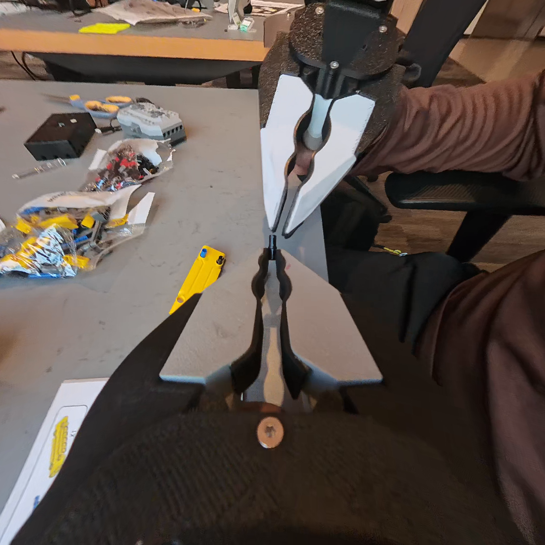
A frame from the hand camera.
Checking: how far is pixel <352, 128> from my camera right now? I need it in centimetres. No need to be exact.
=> Close to 14 centimetres.
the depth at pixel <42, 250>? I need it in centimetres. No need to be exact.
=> 20 centimetres, roughly.
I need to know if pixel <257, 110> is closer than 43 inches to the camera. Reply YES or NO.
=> YES
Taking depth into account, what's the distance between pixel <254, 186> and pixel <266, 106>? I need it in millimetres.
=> The distance is about 160 millimetres.
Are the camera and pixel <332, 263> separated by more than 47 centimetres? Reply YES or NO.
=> NO
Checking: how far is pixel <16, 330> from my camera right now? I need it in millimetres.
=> I'd estimate 183 millimetres.
